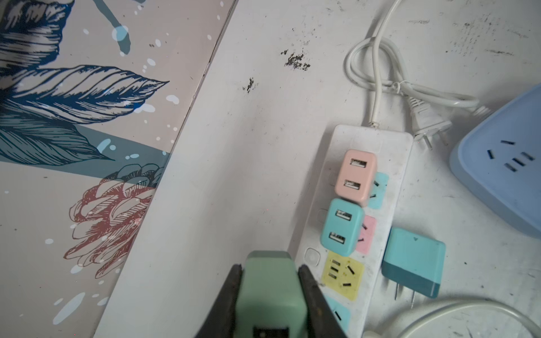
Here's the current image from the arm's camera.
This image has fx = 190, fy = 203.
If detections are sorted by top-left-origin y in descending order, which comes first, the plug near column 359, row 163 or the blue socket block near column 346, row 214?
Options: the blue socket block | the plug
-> the blue socket block
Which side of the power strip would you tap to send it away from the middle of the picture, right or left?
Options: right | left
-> left
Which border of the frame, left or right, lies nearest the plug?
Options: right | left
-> right
